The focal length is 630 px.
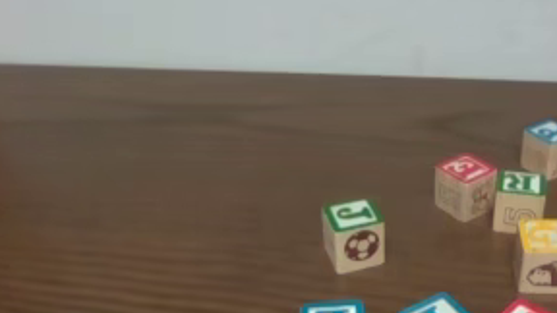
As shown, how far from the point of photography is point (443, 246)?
1.238ft

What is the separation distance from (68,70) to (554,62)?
49.1cm

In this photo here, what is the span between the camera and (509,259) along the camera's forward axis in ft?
1.177

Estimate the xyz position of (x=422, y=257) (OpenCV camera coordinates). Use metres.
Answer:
(0.088, 0.061, 0.371)

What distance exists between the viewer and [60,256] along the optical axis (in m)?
0.413

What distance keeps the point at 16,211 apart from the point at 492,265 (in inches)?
12.70

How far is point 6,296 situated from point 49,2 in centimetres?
38.7

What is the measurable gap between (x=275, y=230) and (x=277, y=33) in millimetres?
277

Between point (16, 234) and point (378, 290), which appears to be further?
point (16, 234)

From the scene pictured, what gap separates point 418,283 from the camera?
13.79 inches

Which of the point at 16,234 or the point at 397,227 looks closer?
the point at 397,227

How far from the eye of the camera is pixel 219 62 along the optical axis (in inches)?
26.12

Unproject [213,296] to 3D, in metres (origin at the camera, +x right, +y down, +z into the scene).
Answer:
(-0.035, 0.079, 0.362)

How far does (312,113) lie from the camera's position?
1.832 feet

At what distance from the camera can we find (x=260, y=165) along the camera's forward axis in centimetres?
48.8

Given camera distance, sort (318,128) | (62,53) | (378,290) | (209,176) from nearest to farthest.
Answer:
1. (378,290)
2. (209,176)
3. (318,128)
4. (62,53)

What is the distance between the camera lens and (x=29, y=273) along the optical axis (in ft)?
1.314

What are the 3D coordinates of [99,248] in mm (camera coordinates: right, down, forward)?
(-109, 58, 417)

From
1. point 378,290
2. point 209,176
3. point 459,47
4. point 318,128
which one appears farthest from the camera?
point 459,47

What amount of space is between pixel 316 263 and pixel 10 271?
0.601 feet

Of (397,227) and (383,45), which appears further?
(383,45)

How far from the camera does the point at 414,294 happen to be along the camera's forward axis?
343 millimetres

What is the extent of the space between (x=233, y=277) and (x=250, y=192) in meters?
0.092
